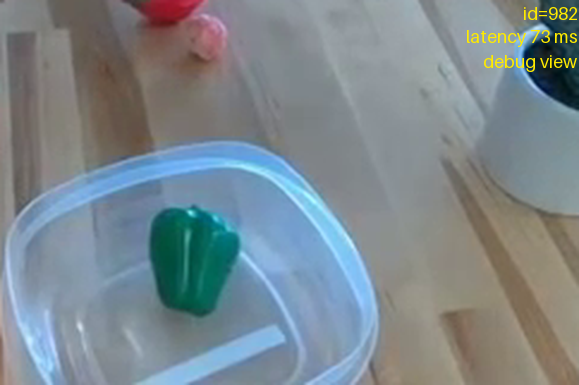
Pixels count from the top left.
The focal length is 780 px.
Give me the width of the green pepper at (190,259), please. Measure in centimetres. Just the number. 4.5
